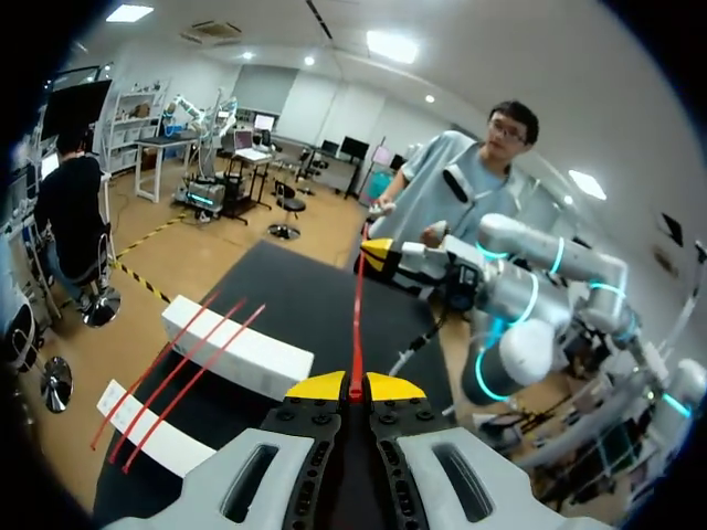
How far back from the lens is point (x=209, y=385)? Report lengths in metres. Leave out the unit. 0.334
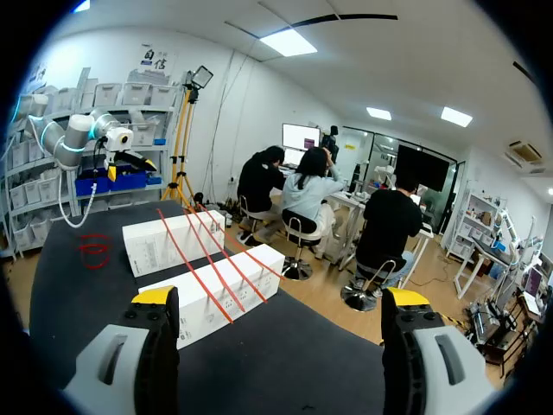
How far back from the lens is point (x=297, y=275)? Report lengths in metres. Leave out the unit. 1.643
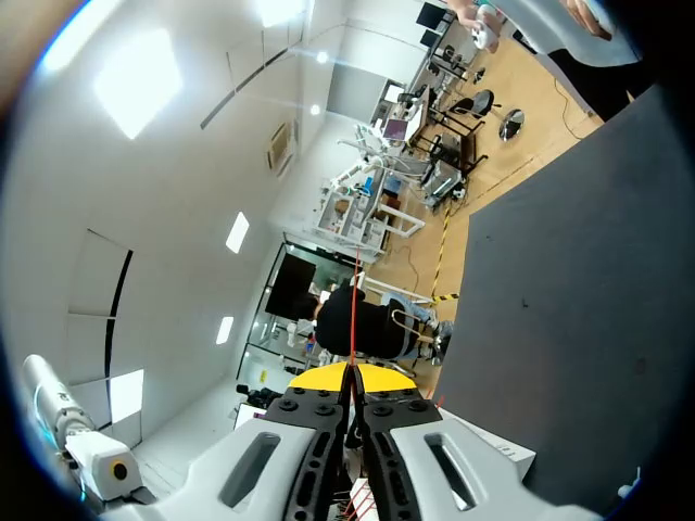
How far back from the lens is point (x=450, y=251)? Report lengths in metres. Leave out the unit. 2.076
